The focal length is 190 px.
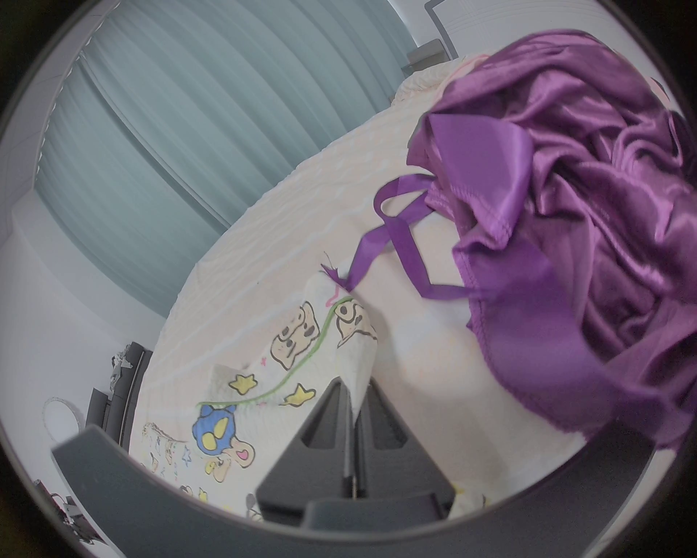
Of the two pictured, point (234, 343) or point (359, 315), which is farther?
point (234, 343)

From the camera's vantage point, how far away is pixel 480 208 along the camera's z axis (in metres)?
0.059

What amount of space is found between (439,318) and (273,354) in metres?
0.115

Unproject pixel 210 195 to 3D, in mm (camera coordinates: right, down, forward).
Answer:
(-920, -557, 1025)

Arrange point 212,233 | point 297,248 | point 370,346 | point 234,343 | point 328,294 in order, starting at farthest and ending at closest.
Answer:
1. point 212,233
2. point 297,248
3. point 234,343
4. point 328,294
5. point 370,346

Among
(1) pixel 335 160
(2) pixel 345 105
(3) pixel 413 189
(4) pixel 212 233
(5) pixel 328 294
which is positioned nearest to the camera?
(5) pixel 328 294

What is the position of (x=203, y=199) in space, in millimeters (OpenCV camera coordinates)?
(-980, -538, 1027)

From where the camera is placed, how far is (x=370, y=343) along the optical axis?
89 mm

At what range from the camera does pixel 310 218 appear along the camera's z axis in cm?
26.1

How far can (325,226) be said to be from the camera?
0.216 meters

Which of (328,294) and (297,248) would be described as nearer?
(328,294)

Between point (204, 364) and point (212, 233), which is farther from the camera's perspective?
point (212, 233)

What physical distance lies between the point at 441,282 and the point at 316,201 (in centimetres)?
26.1

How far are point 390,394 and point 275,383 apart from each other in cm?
7.9

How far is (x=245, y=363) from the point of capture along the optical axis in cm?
15.0

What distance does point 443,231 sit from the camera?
0.360ft

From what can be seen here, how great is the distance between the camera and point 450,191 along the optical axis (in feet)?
0.277

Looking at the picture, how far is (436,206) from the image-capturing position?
0.384 ft

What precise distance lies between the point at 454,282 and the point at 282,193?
0.602 metres

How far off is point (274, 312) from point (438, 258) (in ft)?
0.478

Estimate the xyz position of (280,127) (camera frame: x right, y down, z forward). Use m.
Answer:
(-0.392, -0.878, 0.874)

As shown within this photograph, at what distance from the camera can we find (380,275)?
120 mm

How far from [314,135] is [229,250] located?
90.1 centimetres
